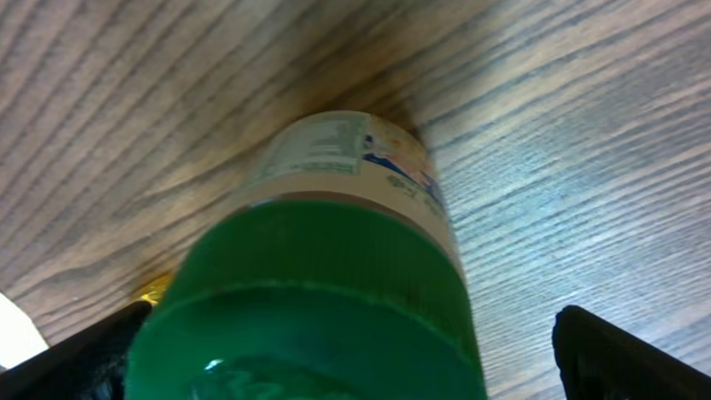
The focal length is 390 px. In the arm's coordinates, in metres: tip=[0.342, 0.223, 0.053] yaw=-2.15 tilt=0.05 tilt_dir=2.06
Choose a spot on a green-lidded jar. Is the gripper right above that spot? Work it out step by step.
Green-lidded jar: at (313, 309)
Going straight down, the gripper lands at: (371, 202)
Offset right in the image ~ -0.007 m
Offset up in the image ~ 0.030 m, ignoring height (the point only appears below the landing spot because of the viewpoint)
Image right, in the arm's axes = (cos(yaw), sin(yaw)) = (cos(-2.15), sin(-2.15)) = (-0.547, -0.837)
Image up, in the arm's axes = (-sin(yaw), cos(yaw)) = (0.837, -0.547)
Move = offset right * image right + offset up * image up = -0.007 * (-0.547, -0.837) + 0.030 * (0.837, -0.547) = (0.029, -0.011) m
Target = tip + move = (0.342, 0.223) + (0.029, -0.011) = (0.371, 0.212) m
Distance to move = sqrt(0.029**2 + (-0.011)**2) = 0.031 m
Lined up (within 0.02 m)? 0.031 >= 0.02, so no
